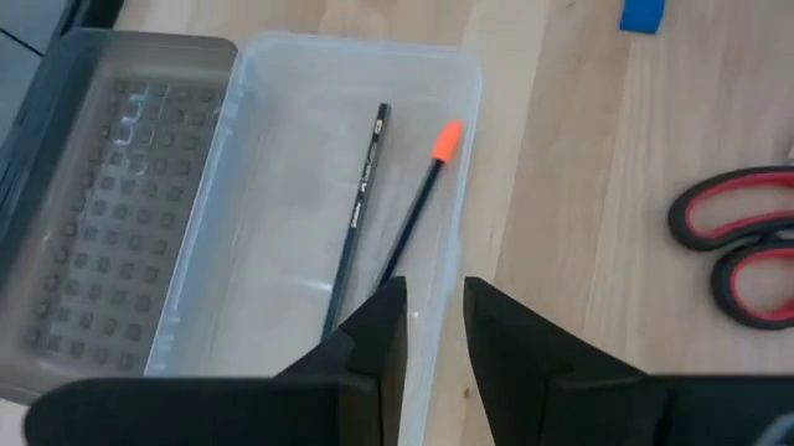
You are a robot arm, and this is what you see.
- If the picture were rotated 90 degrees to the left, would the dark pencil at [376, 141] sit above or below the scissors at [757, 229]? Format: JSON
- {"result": "below"}
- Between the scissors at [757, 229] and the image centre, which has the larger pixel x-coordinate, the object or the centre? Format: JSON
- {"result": "the object"}
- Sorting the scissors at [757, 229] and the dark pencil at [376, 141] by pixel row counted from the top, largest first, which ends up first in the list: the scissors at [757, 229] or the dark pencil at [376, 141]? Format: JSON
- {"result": "the scissors"}
